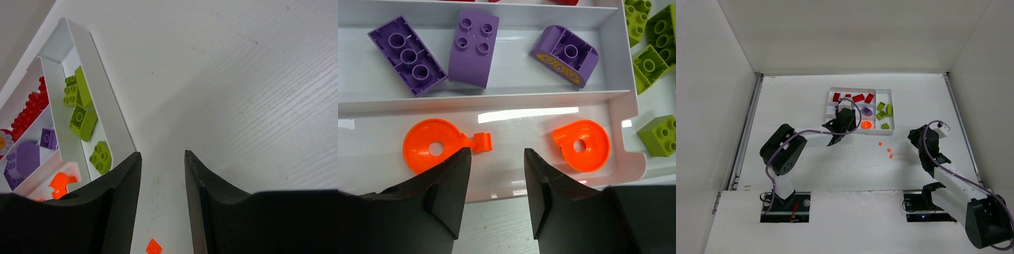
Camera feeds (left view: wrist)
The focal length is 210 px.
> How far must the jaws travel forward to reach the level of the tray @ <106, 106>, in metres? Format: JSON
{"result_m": 0.112}
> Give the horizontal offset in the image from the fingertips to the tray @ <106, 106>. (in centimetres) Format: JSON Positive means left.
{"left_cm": 7.5}
